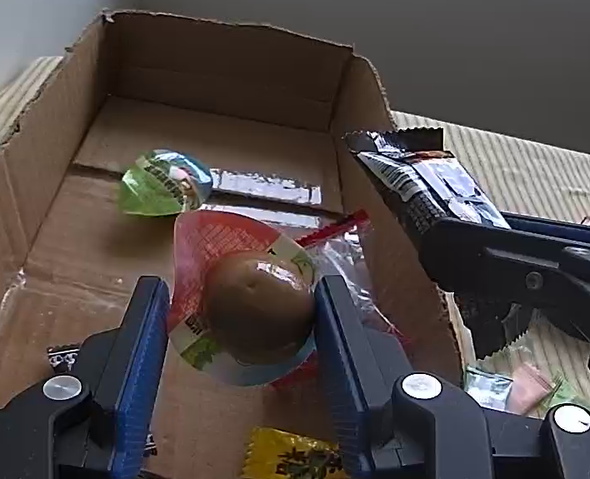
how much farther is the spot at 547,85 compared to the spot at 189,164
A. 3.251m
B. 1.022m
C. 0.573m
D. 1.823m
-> C
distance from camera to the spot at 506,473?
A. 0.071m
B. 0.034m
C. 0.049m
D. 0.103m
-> A
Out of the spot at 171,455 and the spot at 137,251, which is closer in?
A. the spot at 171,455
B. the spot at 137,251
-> A
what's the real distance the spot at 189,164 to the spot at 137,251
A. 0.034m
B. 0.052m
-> B
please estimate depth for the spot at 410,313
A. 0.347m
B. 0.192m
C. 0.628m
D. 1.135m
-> B
